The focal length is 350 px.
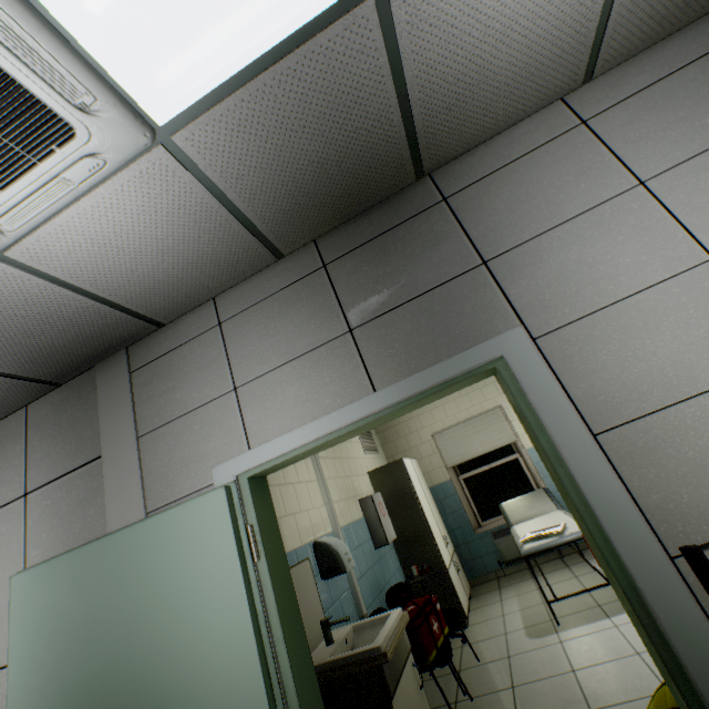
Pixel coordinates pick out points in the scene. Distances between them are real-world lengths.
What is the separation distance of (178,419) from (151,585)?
35.5 inches

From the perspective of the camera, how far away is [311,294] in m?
2.21

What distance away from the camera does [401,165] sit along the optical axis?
2.02 metres

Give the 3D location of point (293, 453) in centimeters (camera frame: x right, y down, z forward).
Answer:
(-34, 55, 195)

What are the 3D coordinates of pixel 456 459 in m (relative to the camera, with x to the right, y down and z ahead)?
(1.81, 1.85, 6.28)

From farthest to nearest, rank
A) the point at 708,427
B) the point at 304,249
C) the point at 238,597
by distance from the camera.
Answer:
the point at 304,249 > the point at 238,597 > the point at 708,427

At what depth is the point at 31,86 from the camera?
3.78 feet

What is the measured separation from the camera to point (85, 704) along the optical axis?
5.73 ft

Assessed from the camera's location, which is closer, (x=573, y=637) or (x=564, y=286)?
(x=564, y=286)

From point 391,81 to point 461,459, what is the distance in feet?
19.2

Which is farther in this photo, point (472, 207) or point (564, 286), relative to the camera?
point (472, 207)

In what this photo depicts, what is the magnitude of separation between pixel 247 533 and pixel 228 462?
1.30ft

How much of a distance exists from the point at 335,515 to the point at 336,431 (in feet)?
6.71

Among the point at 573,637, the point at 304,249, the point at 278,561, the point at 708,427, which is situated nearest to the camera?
the point at 708,427

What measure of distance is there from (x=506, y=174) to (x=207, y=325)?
207 centimetres

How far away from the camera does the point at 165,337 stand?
2520 millimetres

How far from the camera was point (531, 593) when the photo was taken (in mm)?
4582

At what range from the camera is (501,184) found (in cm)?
199

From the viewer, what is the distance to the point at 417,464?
19.5ft

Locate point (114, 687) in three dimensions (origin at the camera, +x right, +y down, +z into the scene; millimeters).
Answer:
(-1176, 1632, 1738)

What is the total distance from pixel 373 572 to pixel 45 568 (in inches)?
117

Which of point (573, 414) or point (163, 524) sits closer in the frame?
point (573, 414)

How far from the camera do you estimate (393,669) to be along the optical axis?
210 centimetres
